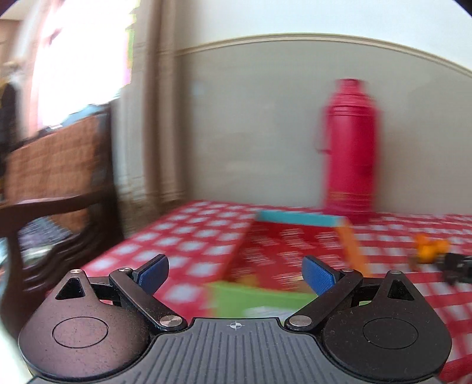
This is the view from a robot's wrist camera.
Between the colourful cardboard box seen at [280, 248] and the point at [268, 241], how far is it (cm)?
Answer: 3.3 cm
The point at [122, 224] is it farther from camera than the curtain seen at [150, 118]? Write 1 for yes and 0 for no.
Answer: 1
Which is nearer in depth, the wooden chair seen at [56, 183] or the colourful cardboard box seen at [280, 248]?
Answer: the colourful cardboard box
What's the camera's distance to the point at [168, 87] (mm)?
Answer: 607 mm
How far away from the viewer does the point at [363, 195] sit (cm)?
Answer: 45.7 cm
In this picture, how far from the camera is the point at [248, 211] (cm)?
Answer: 58.7 cm
